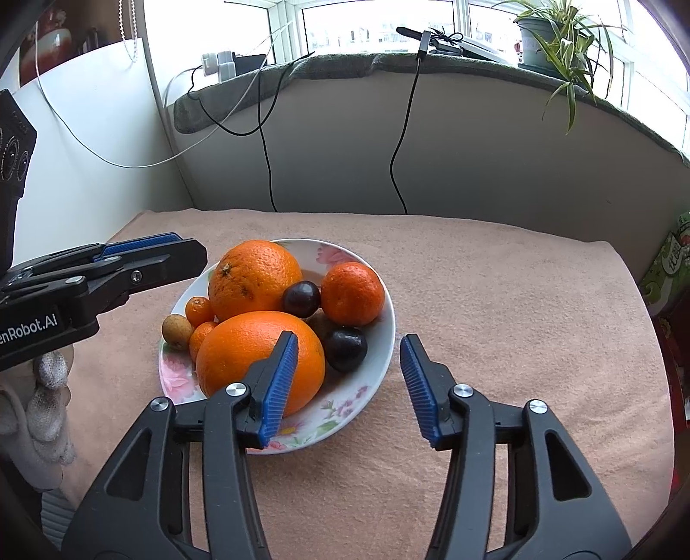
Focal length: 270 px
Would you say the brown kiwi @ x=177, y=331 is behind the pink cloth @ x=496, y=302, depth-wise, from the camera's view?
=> no
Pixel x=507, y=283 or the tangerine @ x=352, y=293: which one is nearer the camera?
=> the tangerine @ x=352, y=293
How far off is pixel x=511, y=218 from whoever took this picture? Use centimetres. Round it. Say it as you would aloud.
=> thirty-nine centimetres
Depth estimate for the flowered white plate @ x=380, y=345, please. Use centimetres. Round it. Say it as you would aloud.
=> fifteen centimetres
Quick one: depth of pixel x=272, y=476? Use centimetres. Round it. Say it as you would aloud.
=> twelve centimetres
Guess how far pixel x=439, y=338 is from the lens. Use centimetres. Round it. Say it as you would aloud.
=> eighteen centimetres
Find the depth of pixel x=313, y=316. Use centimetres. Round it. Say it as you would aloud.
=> seventeen centimetres
